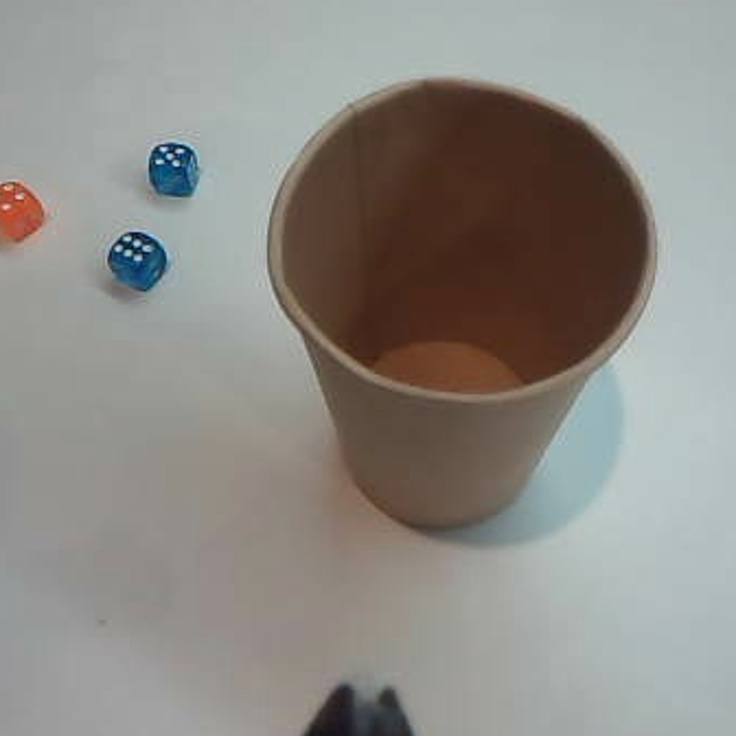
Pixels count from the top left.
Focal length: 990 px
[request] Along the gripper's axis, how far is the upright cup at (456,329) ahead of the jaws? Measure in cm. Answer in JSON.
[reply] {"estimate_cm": 17.1}
